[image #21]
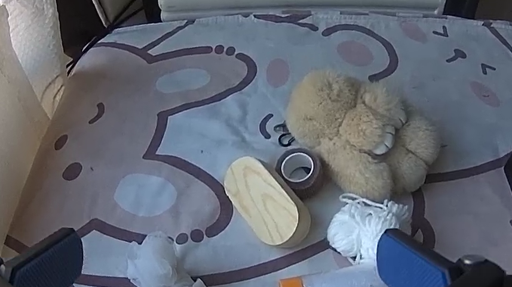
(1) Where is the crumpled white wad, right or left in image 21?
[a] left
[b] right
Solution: a
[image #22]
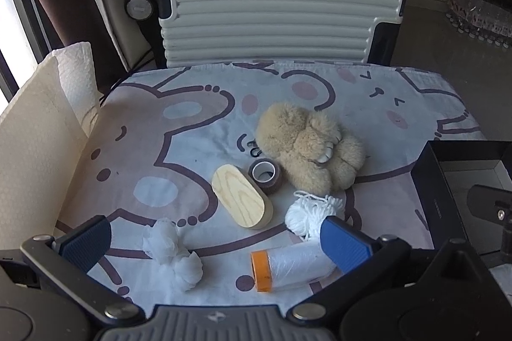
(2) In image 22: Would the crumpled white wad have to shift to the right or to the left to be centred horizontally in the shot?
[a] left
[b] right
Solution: b
